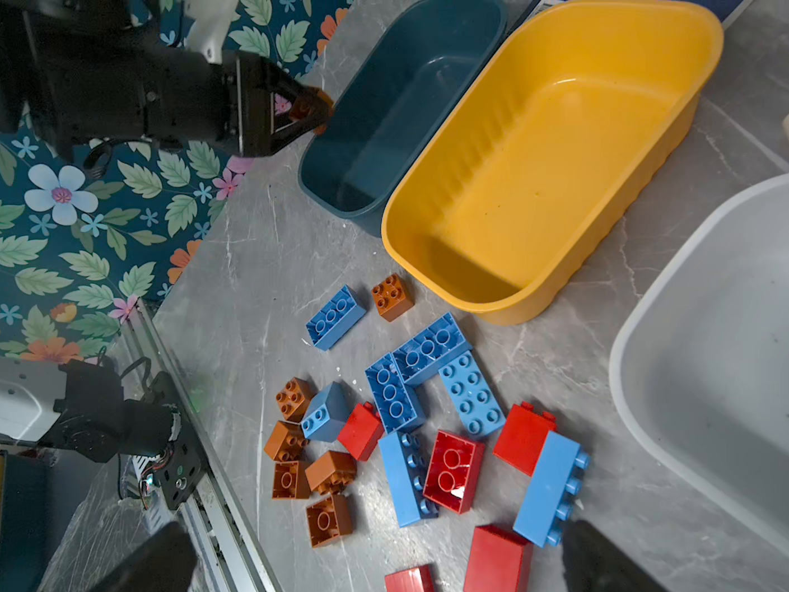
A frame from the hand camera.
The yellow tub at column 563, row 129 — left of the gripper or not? no
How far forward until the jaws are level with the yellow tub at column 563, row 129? around 31.5 centimetres
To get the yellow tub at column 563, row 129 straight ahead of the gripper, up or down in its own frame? up
